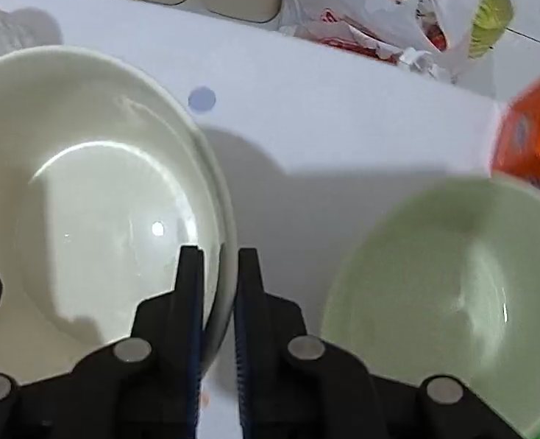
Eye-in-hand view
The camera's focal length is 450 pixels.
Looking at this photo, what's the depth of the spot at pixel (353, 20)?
0.688 m.
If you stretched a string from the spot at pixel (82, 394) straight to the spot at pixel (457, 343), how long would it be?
0.191 m.
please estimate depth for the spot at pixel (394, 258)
0.202 m.
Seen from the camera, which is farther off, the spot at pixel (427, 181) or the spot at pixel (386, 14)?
The spot at pixel (386, 14).
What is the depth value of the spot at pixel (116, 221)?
0.157 m.
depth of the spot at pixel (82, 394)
0.067 m.
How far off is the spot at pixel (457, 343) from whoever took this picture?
0.209 m.
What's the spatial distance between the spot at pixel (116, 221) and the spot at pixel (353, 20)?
0.653 m.
